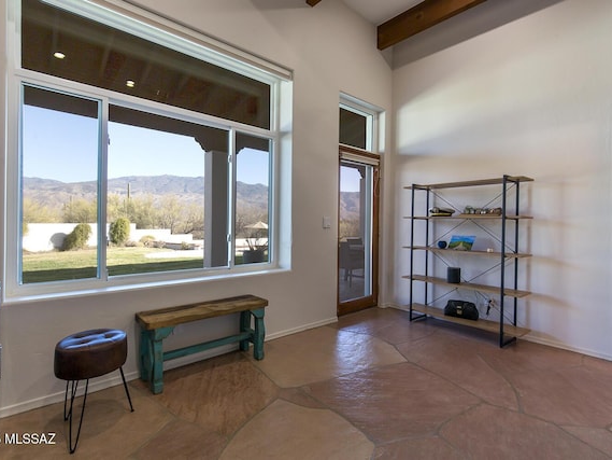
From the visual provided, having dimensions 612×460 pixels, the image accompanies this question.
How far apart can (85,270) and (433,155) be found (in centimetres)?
413

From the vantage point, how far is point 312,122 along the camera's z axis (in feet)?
12.3

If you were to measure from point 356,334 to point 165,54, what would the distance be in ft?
11.2

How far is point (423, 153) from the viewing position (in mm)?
4414

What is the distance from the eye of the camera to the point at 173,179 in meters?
2.97

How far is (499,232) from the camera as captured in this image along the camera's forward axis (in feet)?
12.1

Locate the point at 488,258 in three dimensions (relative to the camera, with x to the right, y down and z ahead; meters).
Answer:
(2.18, 0.33, 3.80)

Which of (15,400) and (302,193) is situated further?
(302,193)

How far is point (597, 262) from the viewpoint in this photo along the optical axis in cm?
304

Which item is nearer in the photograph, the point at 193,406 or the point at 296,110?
the point at 193,406

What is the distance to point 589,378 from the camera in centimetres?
260

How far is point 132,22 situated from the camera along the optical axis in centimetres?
259

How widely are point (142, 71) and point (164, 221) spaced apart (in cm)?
131

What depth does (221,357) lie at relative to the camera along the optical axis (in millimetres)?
2959

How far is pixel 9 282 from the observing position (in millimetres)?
2125

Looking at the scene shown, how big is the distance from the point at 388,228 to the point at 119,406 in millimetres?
3827

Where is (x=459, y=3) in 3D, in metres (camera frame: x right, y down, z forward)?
(1.79, -2.62, 3.69)

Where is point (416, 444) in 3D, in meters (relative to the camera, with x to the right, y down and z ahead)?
(0.63, 1.21, 1.80)

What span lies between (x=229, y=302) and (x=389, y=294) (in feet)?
8.99

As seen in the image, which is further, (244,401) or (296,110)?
(296,110)

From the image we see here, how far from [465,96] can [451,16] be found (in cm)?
95

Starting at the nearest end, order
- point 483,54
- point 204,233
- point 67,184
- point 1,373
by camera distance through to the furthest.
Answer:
1. point 1,373
2. point 67,184
3. point 204,233
4. point 483,54

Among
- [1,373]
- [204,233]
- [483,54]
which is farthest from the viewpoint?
[483,54]
